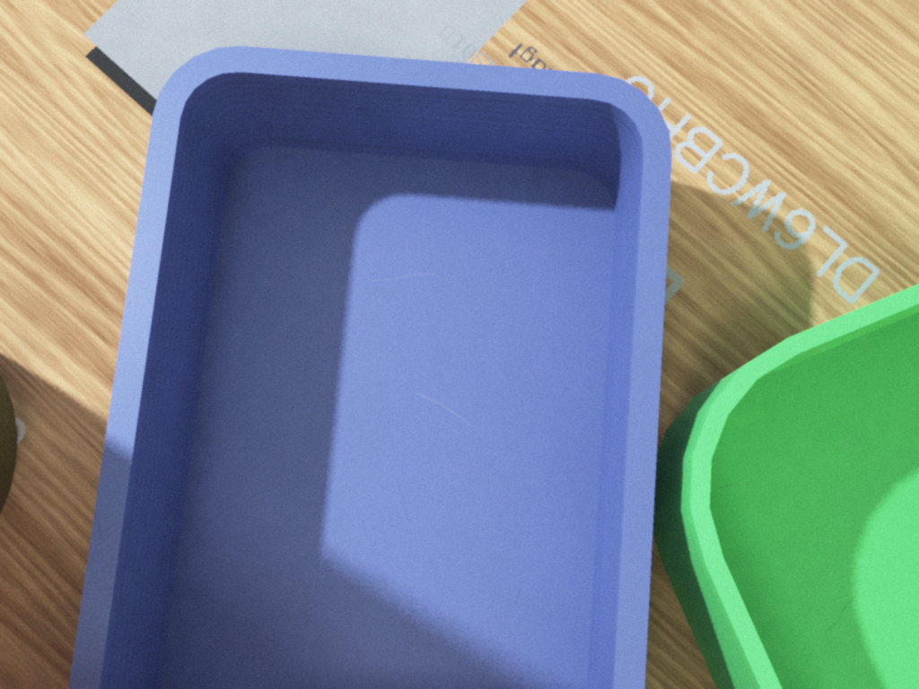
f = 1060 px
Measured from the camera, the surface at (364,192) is 26.6 centimetres away.
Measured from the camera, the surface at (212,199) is 25.5 centimetres away.
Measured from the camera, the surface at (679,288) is 26.4 centimetres away.
